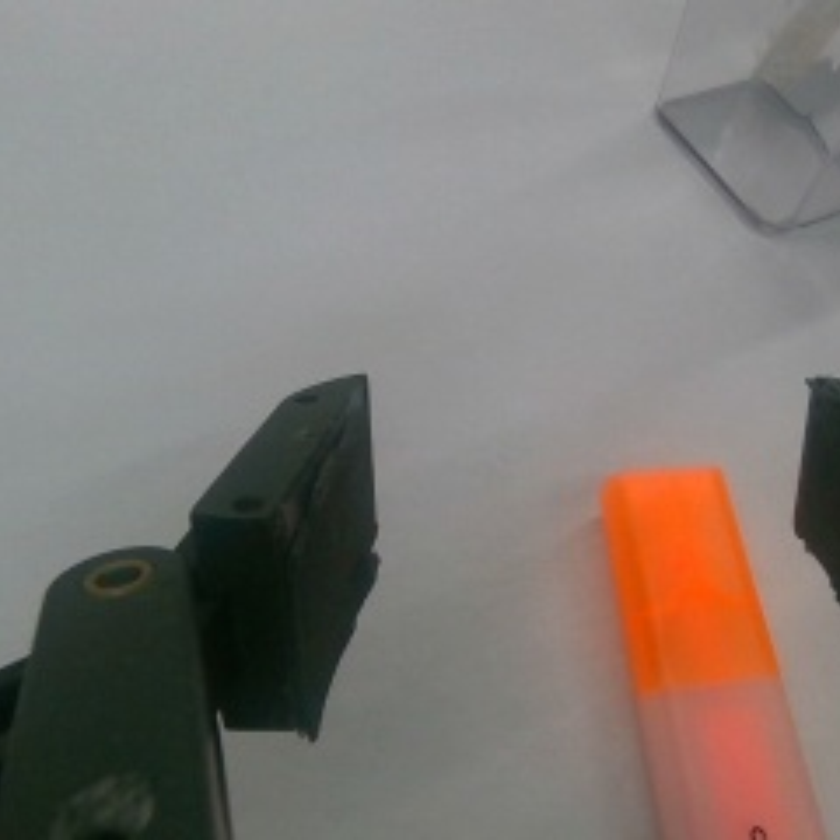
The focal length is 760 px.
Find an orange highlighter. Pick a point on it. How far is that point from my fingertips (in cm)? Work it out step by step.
Where the fingertips would meet: at (578, 433), depth: about 11.2 cm
Orange highlighter: at (726, 761), depth: about 11.8 cm
Ahead = object depth - fingertip depth = 11.8 - 11.2 = 0.6 cm
Right of the fingertips: about 2.4 cm
Down from the fingertips: about 5.1 cm
Straight-line distance = sqrt(ahead^2 + right^2 + down^2) = sqrt(0.6^2 + 2.4^2 + 5.1^2) = 5.7 cm
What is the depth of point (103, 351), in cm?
16.1
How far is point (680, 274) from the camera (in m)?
0.19
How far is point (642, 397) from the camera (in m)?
0.17
